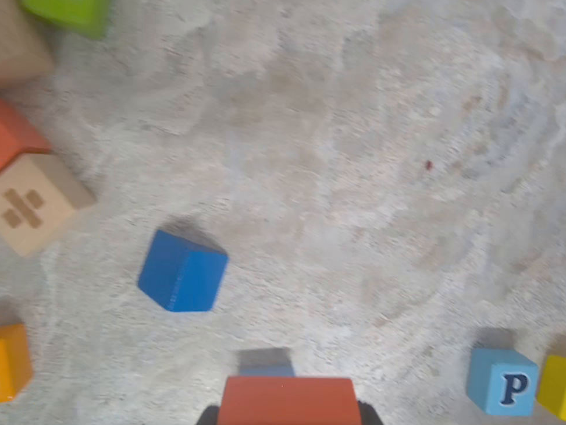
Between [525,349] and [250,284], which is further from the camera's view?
[525,349]

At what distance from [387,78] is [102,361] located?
0.199 m

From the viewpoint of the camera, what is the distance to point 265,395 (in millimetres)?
84

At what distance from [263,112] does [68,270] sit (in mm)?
120

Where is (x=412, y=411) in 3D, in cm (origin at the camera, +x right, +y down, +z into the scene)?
(7.5, 10.7, 22.9)

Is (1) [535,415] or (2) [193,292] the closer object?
(2) [193,292]

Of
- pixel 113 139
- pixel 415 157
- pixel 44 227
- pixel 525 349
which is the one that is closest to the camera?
pixel 44 227

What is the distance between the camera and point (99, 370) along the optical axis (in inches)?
8.01

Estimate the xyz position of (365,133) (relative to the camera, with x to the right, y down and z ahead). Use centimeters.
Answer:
(4.4, -3.9, 20.4)

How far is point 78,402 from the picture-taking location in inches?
8.04

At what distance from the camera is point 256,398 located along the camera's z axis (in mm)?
83

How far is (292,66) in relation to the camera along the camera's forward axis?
0.194 m

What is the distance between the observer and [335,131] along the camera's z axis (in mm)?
202

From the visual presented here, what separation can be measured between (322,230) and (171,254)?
0.077m

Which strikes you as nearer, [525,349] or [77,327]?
[77,327]

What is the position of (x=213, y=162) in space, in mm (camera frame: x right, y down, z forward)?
(-35, -24, 196)

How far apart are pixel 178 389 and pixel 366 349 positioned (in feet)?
0.336

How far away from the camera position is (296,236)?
20.7 centimetres

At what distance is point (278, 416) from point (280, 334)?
136 mm

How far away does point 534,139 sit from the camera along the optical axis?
0.216m

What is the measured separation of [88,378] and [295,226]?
0.413 ft

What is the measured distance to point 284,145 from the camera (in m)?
0.199

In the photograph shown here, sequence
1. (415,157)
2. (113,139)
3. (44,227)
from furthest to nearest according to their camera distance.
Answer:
(415,157)
(113,139)
(44,227)
